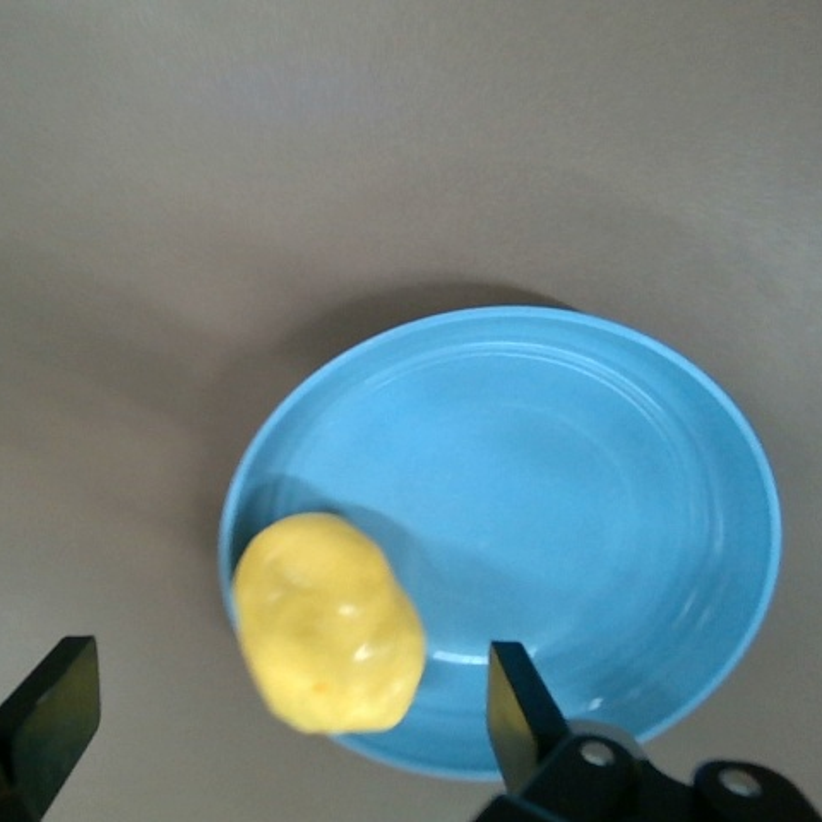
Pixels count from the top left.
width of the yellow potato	0.060 m
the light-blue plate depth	0.248 m
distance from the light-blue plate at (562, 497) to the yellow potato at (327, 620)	0.099 m
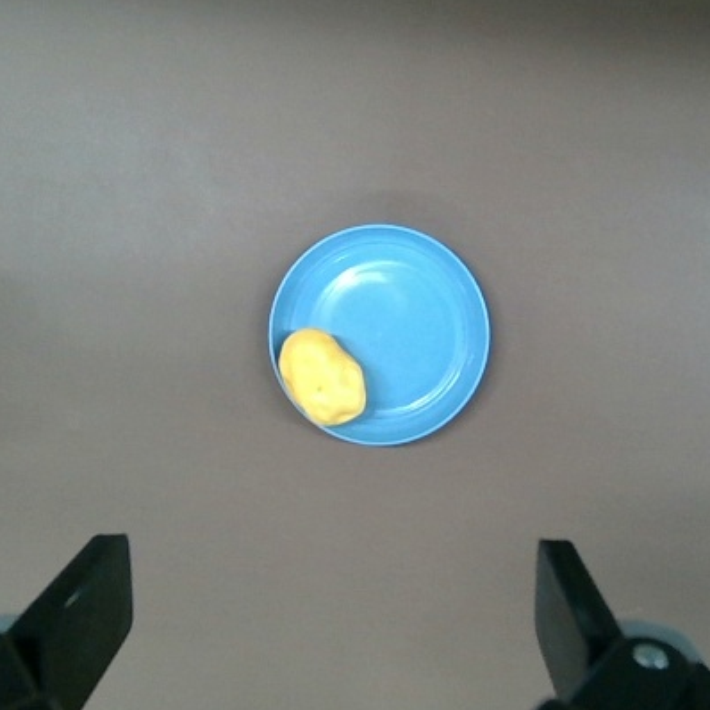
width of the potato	0.062 m
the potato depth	0.593 m
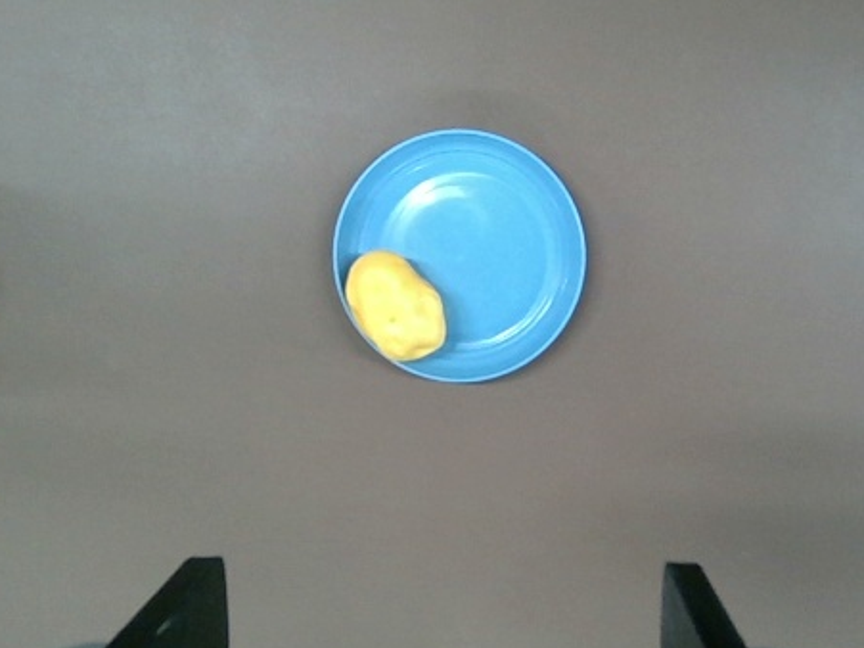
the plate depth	0.599 m
